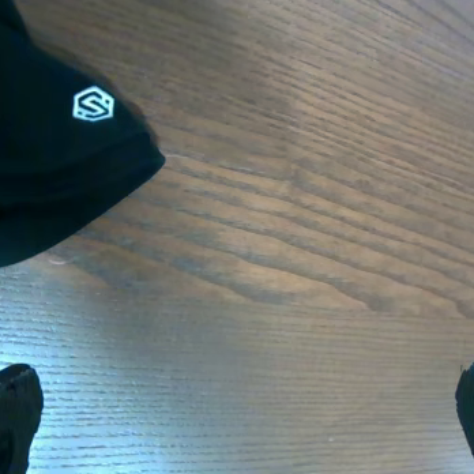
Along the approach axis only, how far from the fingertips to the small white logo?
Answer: About 13.2 cm
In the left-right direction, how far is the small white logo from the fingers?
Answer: Left: 7.1 cm
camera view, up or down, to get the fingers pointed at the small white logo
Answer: Up
